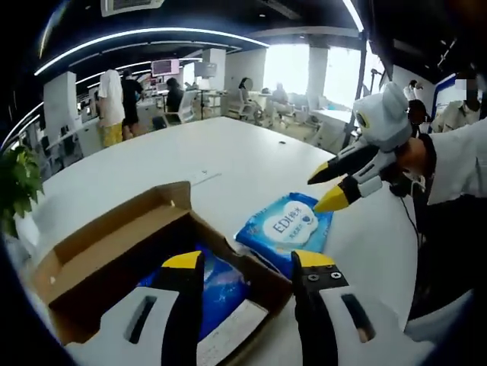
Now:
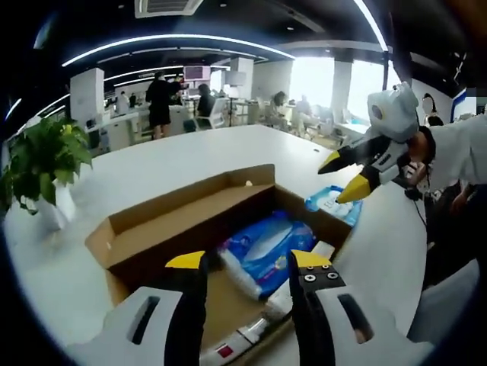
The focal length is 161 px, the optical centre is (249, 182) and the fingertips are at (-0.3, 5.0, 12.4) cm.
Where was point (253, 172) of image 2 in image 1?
[174, 189]
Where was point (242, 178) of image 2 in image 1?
[168, 195]
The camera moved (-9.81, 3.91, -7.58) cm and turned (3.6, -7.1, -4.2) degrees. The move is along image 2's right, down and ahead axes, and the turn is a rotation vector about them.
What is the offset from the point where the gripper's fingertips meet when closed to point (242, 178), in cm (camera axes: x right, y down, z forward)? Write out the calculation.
Same point in image 1: (168, 195)
Lens distortion: too large to triangulate
Estimated depth ~ 35.5 cm
Right of the camera = (x - centre x) * depth / focal length = (242 - 249) * 35.5 / 161 = -1.5 cm
Down from the camera = (y - centre y) * depth / focal length = (178 - 182) * 35.5 / 161 = -0.9 cm
Offset = (right, down, depth) - fingertips = (-1.5, -0.9, 35.5) - (-0.3, 5.0, 12.4) = (-1.2, -5.9, 23.1) cm
Between the fingers? no
